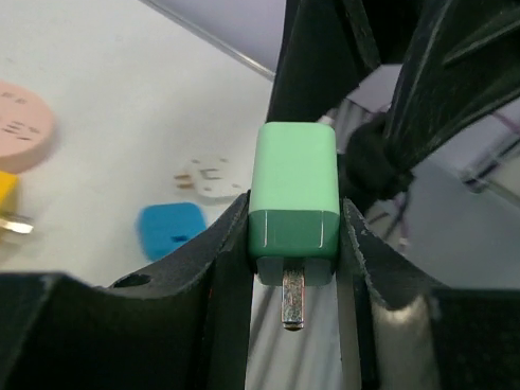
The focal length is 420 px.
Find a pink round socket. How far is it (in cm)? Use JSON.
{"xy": [15, 119], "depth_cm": 38.5}
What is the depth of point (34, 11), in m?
0.540
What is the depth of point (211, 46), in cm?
69.5
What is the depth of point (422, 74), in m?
0.122
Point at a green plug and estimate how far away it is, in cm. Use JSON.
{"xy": [292, 248], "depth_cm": 9.6}
